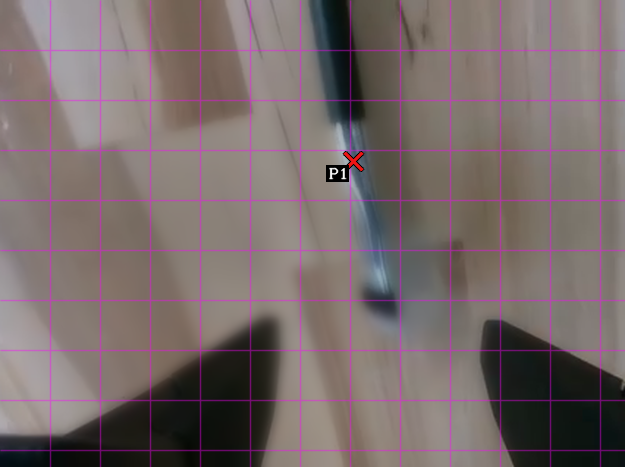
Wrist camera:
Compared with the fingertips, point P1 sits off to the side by 6 mm left.
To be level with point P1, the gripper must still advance 21 mm.
